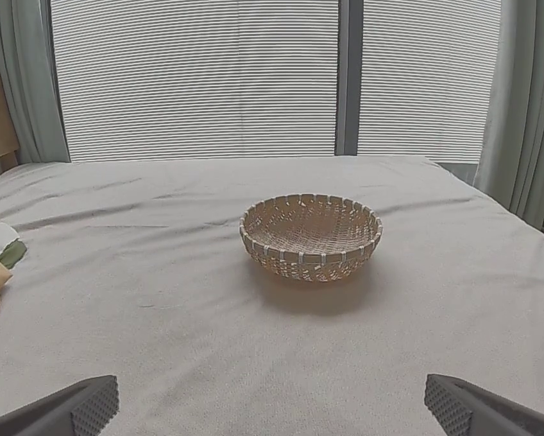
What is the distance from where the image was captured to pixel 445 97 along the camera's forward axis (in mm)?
1376

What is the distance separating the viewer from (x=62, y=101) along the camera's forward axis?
1.418 meters

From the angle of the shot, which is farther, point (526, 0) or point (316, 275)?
point (526, 0)

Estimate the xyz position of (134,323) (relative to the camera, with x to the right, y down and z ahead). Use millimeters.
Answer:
(-220, 169, 496)

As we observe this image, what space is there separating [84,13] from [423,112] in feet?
5.408

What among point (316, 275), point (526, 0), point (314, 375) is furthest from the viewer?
point (526, 0)

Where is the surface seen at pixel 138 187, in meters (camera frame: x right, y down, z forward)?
(-0.451, -0.104, 1.078)

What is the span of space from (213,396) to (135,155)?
1.407 m

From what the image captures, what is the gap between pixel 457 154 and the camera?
1.481 meters

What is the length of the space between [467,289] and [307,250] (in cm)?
32.9

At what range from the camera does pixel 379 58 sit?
1322 mm

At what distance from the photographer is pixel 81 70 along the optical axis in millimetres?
1370

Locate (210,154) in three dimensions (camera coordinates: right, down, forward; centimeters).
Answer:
(-29.4, -30.4, 156.5)

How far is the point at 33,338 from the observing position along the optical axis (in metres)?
0.452

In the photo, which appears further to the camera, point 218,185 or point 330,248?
point 218,185

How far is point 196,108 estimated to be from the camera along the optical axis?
147.7cm

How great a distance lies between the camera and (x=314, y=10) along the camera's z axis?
1334mm

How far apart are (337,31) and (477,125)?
803 mm

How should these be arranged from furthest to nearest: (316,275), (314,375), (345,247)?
1. (345,247)
2. (316,275)
3. (314,375)

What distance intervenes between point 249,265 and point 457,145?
51.96 inches

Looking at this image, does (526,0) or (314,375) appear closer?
(314,375)

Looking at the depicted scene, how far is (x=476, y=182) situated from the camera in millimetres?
1493

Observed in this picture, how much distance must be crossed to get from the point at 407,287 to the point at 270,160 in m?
0.905
